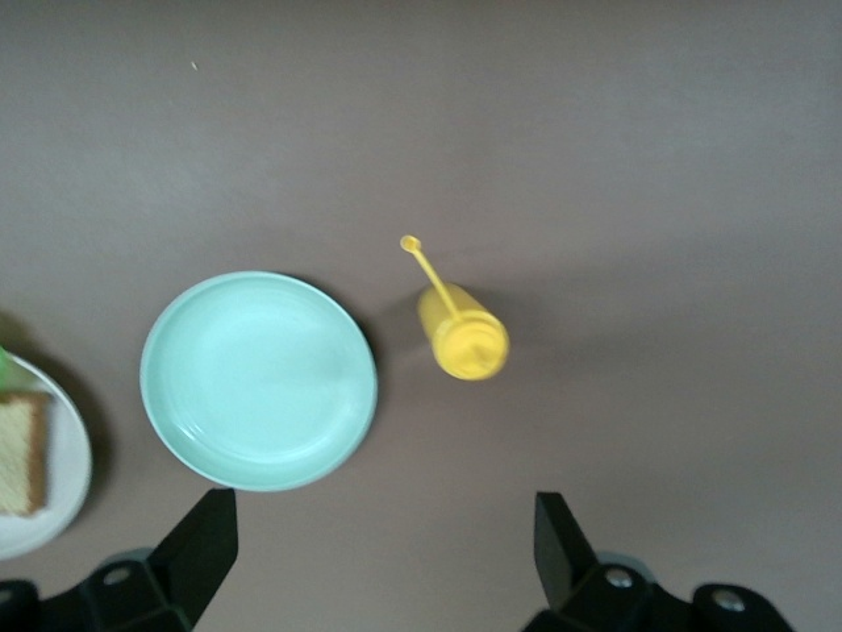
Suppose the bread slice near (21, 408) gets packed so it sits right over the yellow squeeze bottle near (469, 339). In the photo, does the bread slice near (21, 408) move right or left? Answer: right
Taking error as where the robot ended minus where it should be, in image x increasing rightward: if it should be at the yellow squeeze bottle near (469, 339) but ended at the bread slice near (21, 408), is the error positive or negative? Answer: negative
